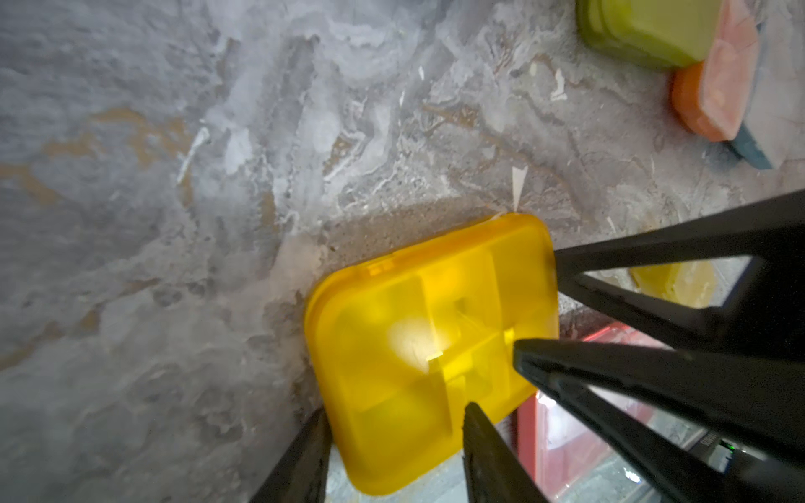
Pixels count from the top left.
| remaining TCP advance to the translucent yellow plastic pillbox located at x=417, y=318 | 0.6 cm. |
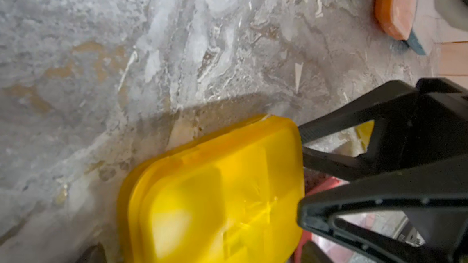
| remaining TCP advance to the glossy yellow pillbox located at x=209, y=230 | 0.6 cm. |
